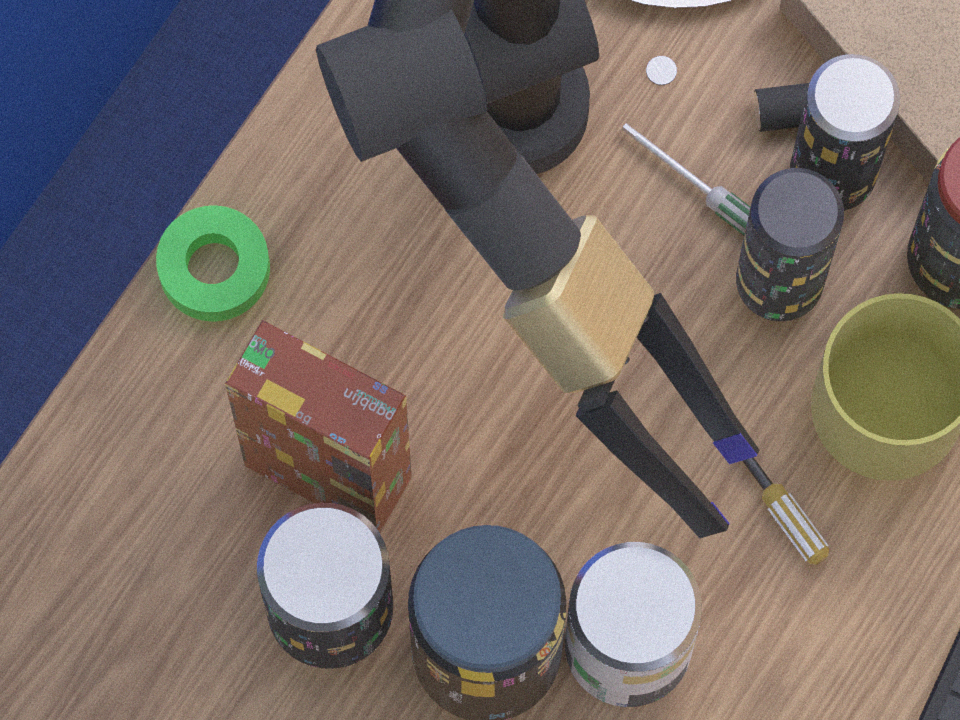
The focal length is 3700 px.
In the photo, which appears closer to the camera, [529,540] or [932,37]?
[529,540]

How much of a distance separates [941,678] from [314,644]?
36.5 cm

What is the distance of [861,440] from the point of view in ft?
6.982

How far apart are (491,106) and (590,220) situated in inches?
9.14

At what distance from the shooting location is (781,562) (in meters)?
2.176

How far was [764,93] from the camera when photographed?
2233mm

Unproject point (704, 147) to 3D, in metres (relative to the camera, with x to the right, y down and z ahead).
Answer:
(0.136, -0.129, 2.249)

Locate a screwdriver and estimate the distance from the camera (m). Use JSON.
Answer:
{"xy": [790, 516], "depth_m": 2.168}

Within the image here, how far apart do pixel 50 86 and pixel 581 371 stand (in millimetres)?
1129

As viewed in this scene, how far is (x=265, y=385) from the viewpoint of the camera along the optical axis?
6.631 ft

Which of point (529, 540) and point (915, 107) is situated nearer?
point (529, 540)

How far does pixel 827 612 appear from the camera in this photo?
2168 mm

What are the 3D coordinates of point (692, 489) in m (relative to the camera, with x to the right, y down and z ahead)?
(0.115, 0.070, 2.004)

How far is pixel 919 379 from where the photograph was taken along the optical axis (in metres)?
2.204

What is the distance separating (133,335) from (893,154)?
18.60 inches

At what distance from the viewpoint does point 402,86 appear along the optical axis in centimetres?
188.7

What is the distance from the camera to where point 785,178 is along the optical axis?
2.102 m
